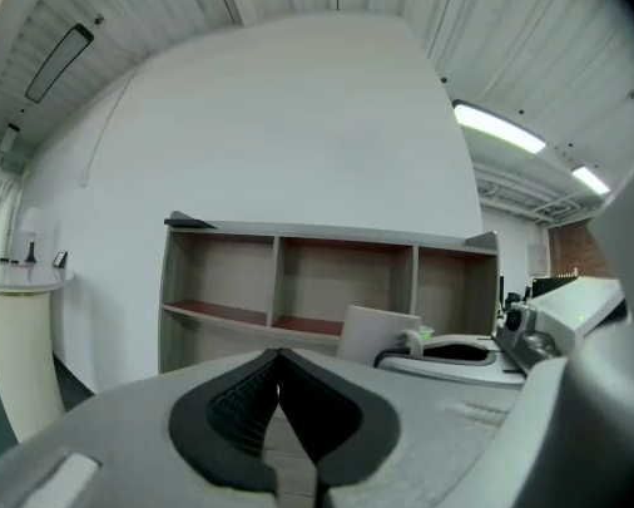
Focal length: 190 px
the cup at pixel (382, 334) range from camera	0.166 metres
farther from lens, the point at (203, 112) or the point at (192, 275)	the point at (203, 112)
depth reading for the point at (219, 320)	0.390 metres
